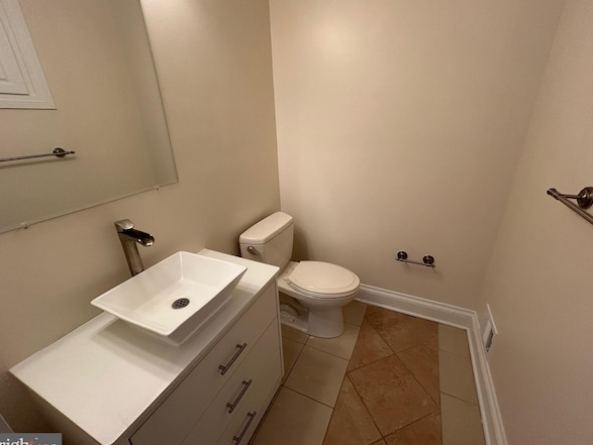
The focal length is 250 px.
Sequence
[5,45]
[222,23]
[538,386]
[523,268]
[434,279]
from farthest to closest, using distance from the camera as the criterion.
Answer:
[434,279], [222,23], [523,268], [538,386], [5,45]

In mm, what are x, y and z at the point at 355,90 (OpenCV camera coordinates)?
(352, -786, 1458)

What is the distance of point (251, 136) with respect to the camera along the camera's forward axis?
1.55 metres

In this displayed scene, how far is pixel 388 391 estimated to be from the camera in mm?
1359

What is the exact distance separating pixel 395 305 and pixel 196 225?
1.51 meters

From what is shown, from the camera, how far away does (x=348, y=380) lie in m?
1.42

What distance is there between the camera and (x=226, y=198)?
4.76ft

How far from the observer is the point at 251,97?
1493mm

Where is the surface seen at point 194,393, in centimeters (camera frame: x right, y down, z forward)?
(-30, 51, 79)

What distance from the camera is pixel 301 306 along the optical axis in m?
1.82

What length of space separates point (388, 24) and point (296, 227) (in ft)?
4.59

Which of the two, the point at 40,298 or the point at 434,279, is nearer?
the point at 40,298

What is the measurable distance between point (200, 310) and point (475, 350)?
161 centimetres

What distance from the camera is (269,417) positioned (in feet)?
4.20

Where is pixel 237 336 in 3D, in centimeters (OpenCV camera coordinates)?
(-21, 42, 94)

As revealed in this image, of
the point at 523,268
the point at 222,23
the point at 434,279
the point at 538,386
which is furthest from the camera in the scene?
the point at 434,279

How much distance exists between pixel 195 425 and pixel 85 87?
1.14 m

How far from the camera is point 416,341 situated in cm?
164

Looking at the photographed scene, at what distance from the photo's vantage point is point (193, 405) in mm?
788

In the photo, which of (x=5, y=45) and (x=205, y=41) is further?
(x=205, y=41)

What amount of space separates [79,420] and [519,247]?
5.25 ft

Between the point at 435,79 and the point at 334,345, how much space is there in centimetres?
166

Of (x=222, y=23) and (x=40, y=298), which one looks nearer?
(x=40, y=298)
